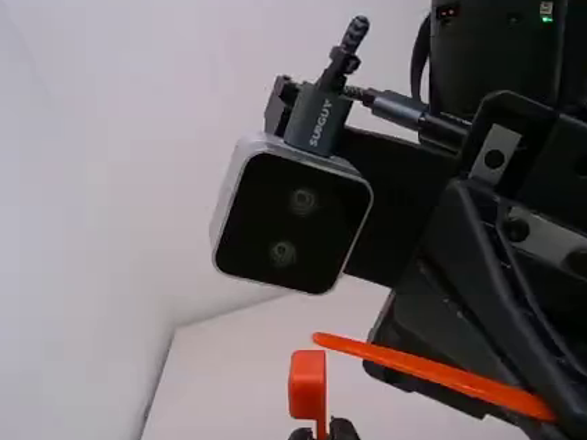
The photo places the surface at 364,306 at a depth of 91 cm.
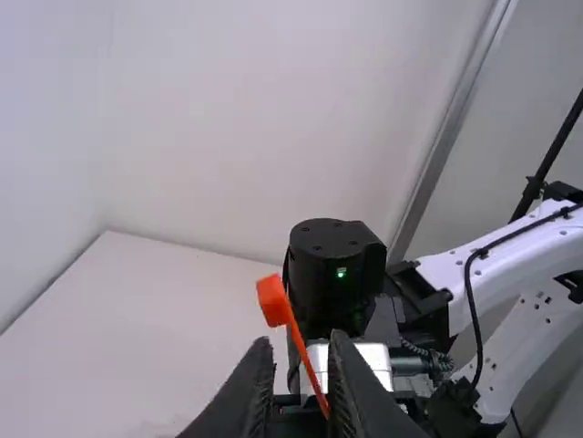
The photo places the surface at 130,403 at a depth of 54 cm.
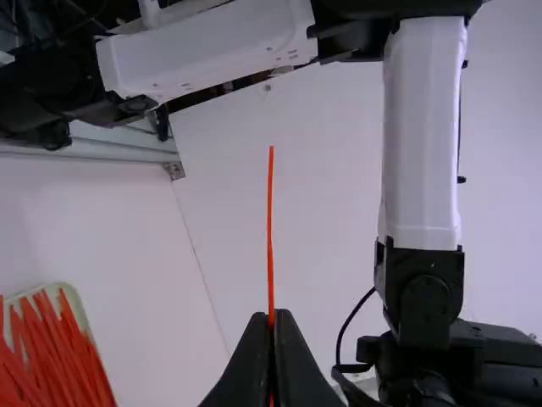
The photo places the surface at 492,327 at a depth of 28 cm.
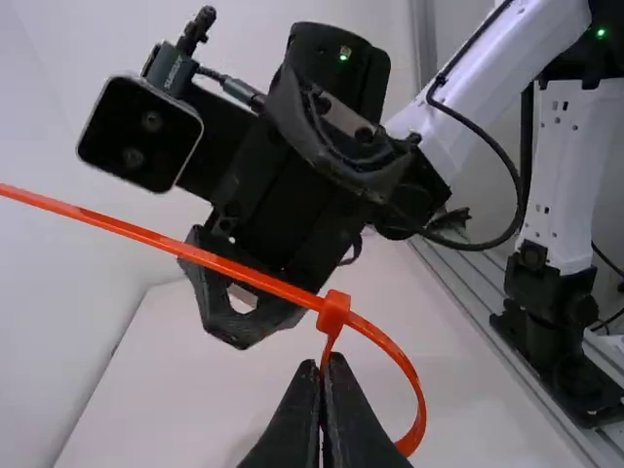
The photo places the surface at 512,20 at a depth of 29 cm.
